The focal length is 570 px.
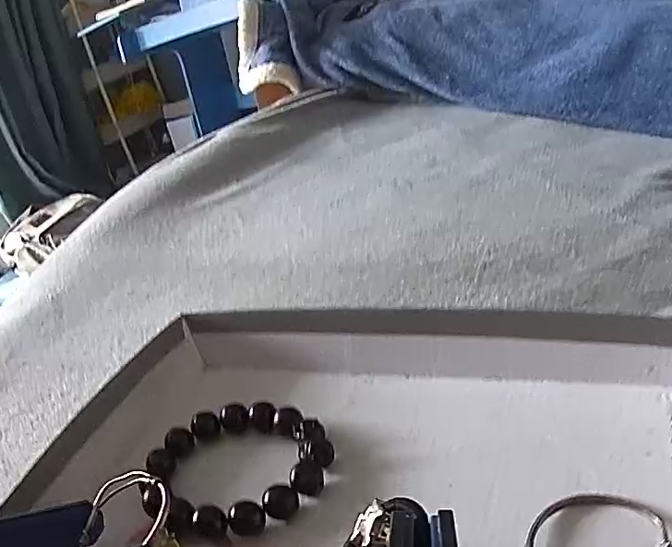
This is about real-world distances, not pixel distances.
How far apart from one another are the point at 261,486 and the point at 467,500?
87 millimetres

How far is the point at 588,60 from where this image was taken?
2.263 ft

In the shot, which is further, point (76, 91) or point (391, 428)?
point (76, 91)

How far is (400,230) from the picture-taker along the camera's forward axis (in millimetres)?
431

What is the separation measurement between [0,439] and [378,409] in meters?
0.25

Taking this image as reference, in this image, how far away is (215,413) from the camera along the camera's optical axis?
27.9cm

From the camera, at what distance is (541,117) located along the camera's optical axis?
72.9 centimetres

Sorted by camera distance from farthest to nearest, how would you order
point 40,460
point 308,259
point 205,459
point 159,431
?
point 308,259 > point 159,431 > point 205,459 > point 40,460

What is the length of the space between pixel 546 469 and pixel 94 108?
2.17m

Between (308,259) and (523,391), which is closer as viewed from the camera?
(523,391)

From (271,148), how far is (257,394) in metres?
0.49

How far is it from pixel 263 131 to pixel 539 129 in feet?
1.17

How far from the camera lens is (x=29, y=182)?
174.1 cm

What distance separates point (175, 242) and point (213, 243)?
49mm

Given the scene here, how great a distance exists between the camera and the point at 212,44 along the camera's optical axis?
1836mm

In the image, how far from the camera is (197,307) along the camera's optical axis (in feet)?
1.31

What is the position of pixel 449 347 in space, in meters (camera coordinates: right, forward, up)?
(0.051, 0.253, -0.033)

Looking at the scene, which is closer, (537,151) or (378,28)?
(537,151)

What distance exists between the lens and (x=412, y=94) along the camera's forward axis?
85.7 cm

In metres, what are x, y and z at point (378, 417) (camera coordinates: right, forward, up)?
(0.018, 0.247, -0.064)

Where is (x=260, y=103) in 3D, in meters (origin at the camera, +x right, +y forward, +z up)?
(-0.139, 0.990, 0.307)

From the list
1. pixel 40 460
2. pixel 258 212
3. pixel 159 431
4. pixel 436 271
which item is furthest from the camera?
pixel 258 212

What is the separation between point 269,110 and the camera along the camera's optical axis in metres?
0.83
